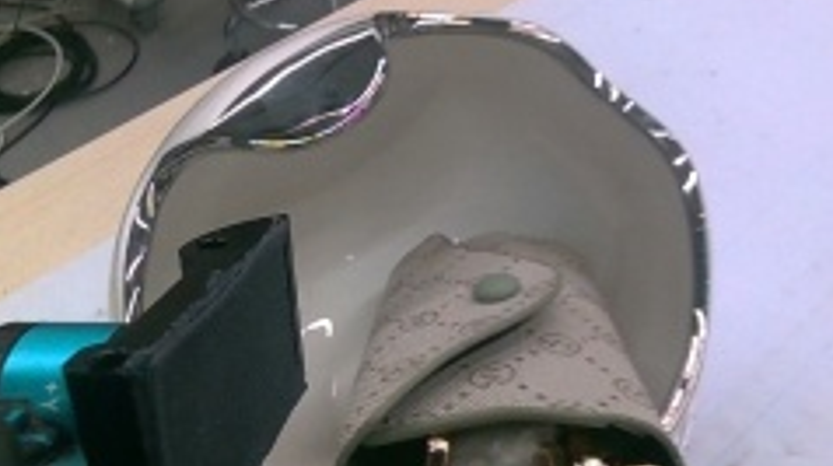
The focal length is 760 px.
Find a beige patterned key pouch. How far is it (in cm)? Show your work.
Pixel: (505, 439)
Opposite edges: (343, 430), (629, 363)
Apparent span = sqrt((629 - 343)^2 + (430 - 363)^2) = 294 px
True span ≈ 5.4 cm
Depth = focal length * true span / apparent span = 760 * 5.4 / 294 = 14.0 cm
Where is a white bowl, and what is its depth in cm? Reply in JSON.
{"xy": [404, 127], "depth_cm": 22.3}
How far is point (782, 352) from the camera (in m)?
0.25
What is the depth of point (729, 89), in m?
0.32
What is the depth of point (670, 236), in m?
0.18
